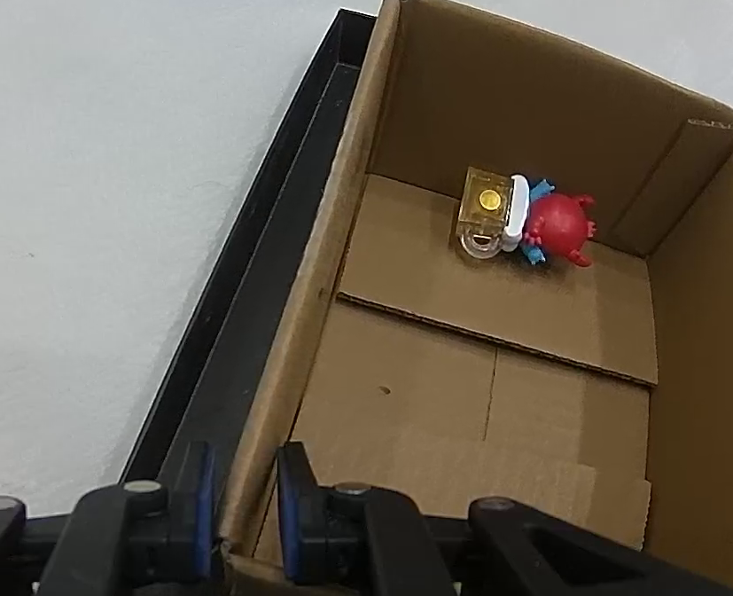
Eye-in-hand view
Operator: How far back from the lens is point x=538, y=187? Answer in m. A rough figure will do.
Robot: 0.26 meters
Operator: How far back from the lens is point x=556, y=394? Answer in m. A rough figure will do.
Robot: 0.25 meters
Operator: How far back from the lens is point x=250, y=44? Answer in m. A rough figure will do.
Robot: 0.33 meters
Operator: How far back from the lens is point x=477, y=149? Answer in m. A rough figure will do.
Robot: 0.26 meters
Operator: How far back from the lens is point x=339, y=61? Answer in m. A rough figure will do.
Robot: 0.32 meters
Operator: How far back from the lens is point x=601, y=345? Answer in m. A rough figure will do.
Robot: 0.26 meters
